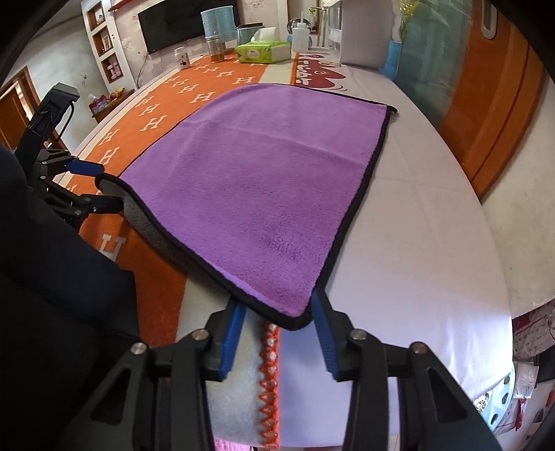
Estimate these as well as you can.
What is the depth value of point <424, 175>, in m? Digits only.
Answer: 0.197
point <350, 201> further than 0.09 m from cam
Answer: Yep
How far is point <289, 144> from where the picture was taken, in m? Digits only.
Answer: 0.218
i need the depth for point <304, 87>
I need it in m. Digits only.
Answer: 0.312
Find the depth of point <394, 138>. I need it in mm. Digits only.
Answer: 233
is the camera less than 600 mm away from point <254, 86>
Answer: Yep
